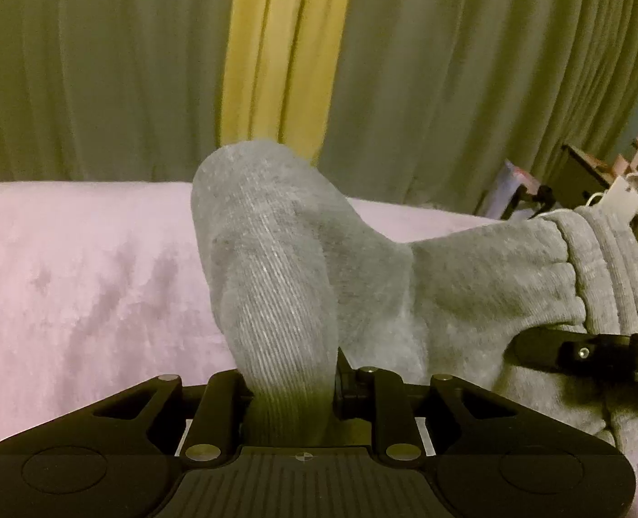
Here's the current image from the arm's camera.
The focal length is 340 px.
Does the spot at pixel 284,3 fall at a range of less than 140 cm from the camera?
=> Yes
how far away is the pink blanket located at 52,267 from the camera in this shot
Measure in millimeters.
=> I'd estimate 252 mm.
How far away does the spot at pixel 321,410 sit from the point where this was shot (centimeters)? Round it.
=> Around 10 cm.
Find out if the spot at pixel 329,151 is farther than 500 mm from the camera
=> Yes
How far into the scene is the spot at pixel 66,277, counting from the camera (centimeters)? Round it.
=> I'd estimate 25 cm.
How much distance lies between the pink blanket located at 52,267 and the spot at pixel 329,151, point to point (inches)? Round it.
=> I get 38 in.
